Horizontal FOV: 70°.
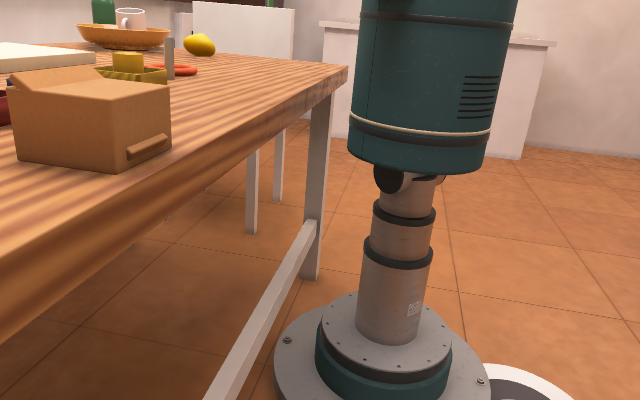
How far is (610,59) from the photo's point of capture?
360.7cm

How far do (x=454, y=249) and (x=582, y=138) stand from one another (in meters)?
2.60

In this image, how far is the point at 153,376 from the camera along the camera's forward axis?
3.780 ft

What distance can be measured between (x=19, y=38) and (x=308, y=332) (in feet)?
4.97

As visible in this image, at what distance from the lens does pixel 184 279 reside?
1.57 m

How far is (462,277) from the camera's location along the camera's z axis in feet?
5.71

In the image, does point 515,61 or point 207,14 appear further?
point 515,61

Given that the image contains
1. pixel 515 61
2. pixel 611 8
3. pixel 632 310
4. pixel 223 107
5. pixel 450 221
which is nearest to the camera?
pixel 223 107

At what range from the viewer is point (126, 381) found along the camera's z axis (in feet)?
3.71

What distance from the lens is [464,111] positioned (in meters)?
0.83

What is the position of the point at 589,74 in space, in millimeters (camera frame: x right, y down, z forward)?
(2163, -1007, 3671)

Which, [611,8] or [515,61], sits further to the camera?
[611,8]

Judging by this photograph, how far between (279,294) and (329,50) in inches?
105.95

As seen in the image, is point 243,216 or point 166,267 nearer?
point 166,267

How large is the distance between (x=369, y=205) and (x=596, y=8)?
2.65 meters

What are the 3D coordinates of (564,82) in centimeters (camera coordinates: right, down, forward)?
(199.2, -95.7, 372.7)

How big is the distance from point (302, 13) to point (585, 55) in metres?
2.33

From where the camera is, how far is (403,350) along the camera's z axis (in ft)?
3.53

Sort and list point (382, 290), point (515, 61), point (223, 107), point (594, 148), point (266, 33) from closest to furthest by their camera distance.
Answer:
point (223, 107)
point (382, 290)
point (266, 33)
point (515, 61)
point (594, 148)

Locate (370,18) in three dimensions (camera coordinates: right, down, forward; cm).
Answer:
(9.3, -33.3, 84.0)

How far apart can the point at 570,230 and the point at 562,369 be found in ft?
3.78

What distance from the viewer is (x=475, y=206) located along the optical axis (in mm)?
2464

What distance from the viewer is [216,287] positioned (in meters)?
1.54
